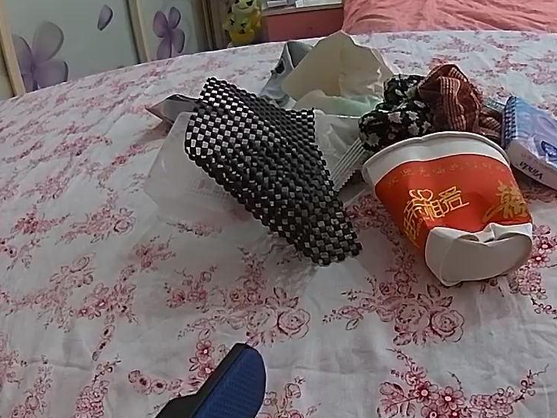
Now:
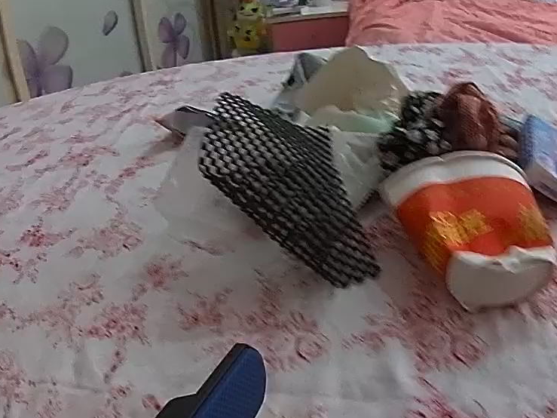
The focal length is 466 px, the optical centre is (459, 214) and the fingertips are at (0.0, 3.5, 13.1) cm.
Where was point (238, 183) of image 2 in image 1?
[222, 164]
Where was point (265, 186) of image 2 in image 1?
[249, 167]
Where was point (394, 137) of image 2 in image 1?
[375, 118]
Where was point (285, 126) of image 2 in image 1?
[270, 109]
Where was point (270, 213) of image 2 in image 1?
[254, 193]
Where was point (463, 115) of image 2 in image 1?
[444, 96]
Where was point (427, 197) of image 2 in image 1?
[406, 174]
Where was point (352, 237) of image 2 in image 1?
[334, 216]
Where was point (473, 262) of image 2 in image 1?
[450, 237]
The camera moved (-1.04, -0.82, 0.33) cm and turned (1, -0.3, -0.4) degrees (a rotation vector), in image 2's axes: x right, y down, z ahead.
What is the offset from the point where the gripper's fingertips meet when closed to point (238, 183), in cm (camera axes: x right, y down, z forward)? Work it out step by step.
In image 1: (222, 164)
Lens distortion: too large to triangulate
Depth by eye ≈ 23.0 cm
Right of the camera ≈ -11.9 cm
Down from the camera ≈ -1.7 cm
From the fingertips = (right, down, depth) - fingertips = (-11.9, -1.7, 23.0) - (0.0, 3.5, 13.1) = (-11.9, -5.2, 9.9) cm
Is that point where the fingertips would close? no
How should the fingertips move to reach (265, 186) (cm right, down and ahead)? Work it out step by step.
In image 1: (249, 167)
Lens distortion: too large to triangulate
Depth by eye ≈ 23.9 cm
Right of the camera ≈ -10.6 cm
Down from the camera ≈ -1.5 cm
From the fingertips = (right, down, depth) - fingertips = (-10.6, -1.5, 23.9) - (0.0, 3.5, 13.1) = (-10.6, -5.0, 10.8) cm
Is that point where the fingertips would close? no
